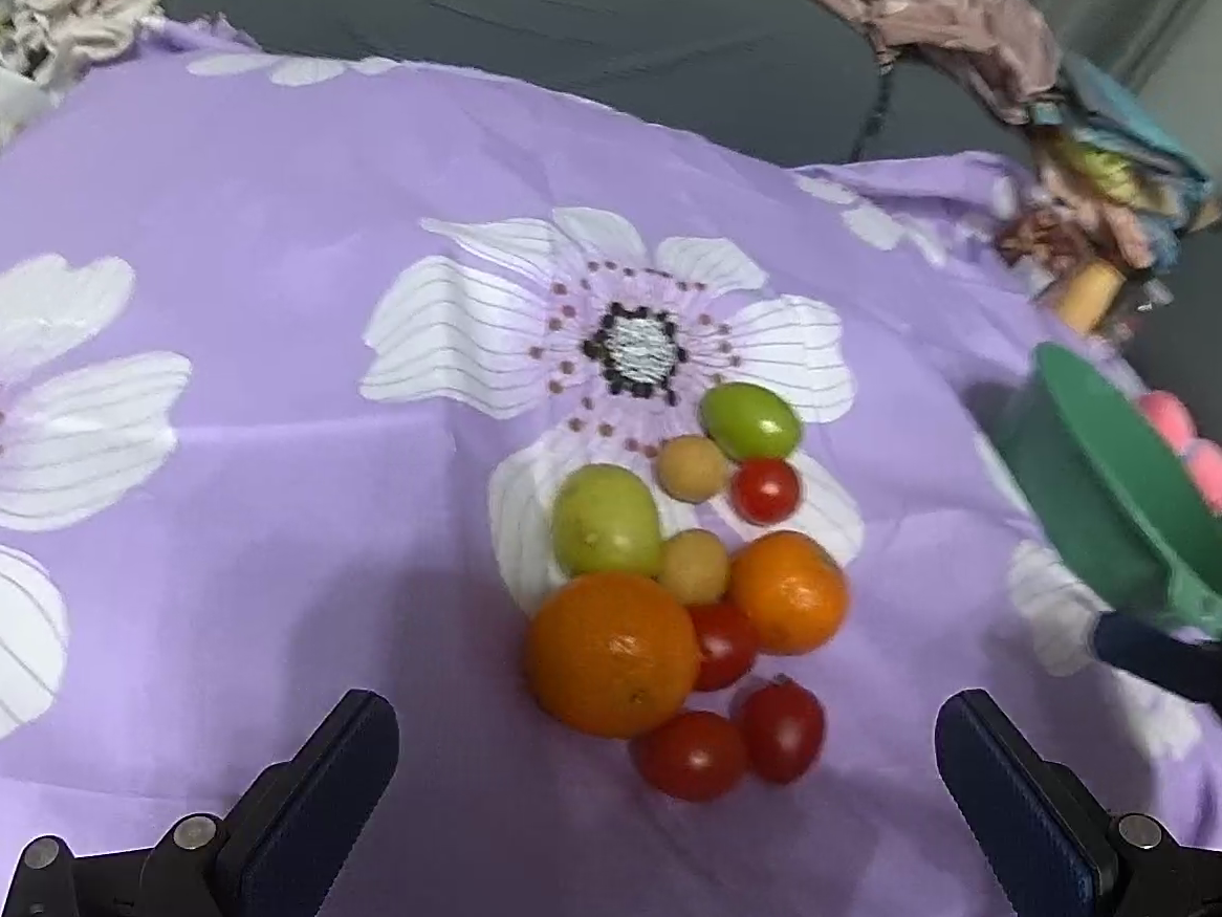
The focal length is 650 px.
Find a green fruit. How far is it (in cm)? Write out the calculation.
Location: (608, 524)
Edge pixels: (551, 520), (658, 520)
Span in pixels = 658 - 551 = 107 px
True span ≈ 3.3 cm
Distance = focal length × true span / span in pixels = 650 × 3.3 / 107 = 20.0 cm
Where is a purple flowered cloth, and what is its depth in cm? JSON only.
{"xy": [217, 411], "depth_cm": 17.7}
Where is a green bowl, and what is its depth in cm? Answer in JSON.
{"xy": [1120, 505], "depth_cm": 25.2}
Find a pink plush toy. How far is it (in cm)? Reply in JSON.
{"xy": [1160, 407], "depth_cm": 59.4}
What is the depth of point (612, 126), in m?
0.467
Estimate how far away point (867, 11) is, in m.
0.557
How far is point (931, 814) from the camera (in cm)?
18.6
